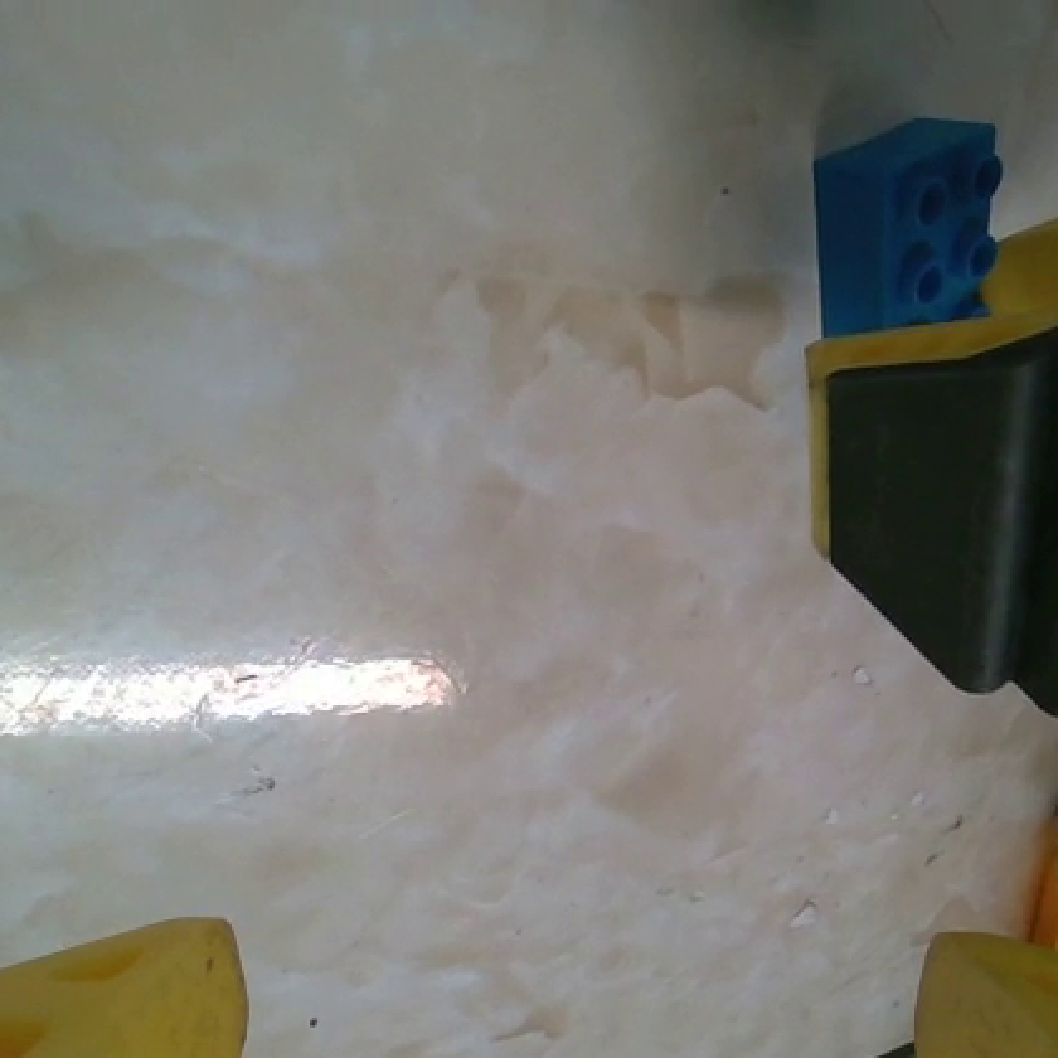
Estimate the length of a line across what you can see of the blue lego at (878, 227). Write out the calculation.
Actual span ~ 3.5 cm
Endpoints: (817, 230), (988, 222)
Apparent span = sqrt((988 - 817)**2 + (230 - 222)**2) = 171 px
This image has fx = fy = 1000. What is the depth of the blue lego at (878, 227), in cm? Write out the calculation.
Distance from the camera = focal length * actual span / apparent span = 1000 * 3.5 / 171 = 20.5 cm
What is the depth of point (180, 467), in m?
0.16
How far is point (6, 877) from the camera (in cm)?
16.9
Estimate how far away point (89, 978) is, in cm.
7.8
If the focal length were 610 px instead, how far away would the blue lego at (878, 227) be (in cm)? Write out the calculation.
Distance from the camera = focal length * actual span / apparent span = 610 * 3.5 / 171 = 12.5 cm
